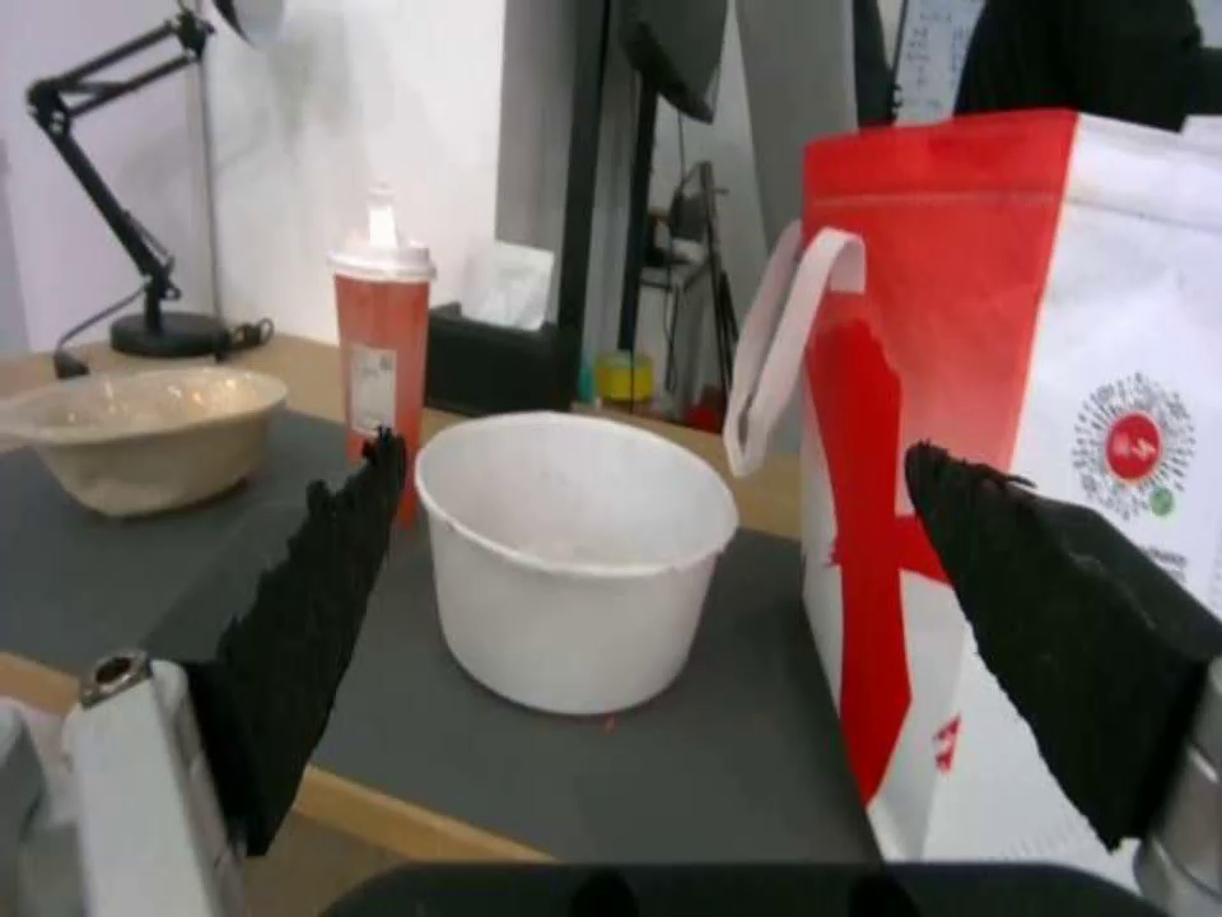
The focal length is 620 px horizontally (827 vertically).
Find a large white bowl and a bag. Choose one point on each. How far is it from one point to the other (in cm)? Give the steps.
Large white bowl: pixel (579, 530), depth ≈ 55.2 cm
Bag: pixel (1029, 326), depth ≈ 26.6 cm
Difference across the image ≈ 22.9 cm
Depth difference = 55.2 − 26.6 = 28.6 cm
Total distance = √(difference across the image² + depth difference²) = √(22.9² + 28.6²) = 36.6 cm
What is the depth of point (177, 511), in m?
0.54
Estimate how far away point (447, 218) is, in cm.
96.9
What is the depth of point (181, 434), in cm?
50.1
